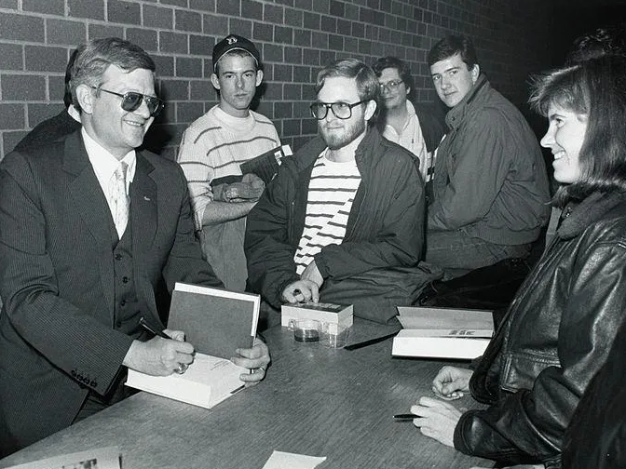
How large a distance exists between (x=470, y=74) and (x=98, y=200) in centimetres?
282

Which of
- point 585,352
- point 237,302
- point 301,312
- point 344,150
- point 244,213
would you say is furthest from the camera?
point 244,213

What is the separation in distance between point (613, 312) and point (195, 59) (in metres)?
3.15

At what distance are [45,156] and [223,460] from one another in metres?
1.17

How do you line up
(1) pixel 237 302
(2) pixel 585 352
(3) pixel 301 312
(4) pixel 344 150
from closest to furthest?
(2) pixel 585 352 → (1) pixel 237 302 → (3) pixel 301 312 → (4) pixel 344 150

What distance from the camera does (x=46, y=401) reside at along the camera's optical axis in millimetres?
2119

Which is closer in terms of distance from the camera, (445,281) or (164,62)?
(445,281)

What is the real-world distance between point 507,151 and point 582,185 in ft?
6.70

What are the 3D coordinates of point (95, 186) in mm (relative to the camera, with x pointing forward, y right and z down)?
(2211, -693, -153)

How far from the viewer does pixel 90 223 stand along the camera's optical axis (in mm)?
2176

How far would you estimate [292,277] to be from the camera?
112 inches

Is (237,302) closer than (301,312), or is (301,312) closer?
(237,302)

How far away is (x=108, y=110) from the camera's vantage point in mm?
2223

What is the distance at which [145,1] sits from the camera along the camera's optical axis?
3664 millimetres

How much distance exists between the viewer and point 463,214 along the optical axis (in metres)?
3.66

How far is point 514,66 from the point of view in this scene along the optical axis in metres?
9.17

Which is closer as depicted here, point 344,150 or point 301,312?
point 301,312

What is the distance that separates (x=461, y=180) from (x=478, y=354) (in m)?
1.69

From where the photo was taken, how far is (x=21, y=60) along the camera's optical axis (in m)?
3.00

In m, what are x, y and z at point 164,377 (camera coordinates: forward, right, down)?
(1.87, -0.40, 0.39)

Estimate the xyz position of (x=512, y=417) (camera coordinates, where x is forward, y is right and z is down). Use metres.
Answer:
(1.57, 0.45, 0.41)

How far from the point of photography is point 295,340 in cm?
233

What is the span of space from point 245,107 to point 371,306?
1879 millimetres
